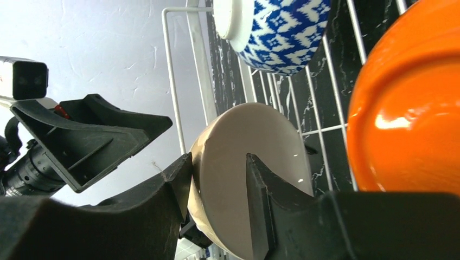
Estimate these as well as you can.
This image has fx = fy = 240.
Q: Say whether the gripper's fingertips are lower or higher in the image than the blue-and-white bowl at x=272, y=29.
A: lower
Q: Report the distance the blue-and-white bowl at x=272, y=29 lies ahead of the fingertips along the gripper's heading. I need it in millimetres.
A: 75 mm
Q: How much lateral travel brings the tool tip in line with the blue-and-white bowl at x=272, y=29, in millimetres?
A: right 38 mm
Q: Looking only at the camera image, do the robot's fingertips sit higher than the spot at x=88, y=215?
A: yes
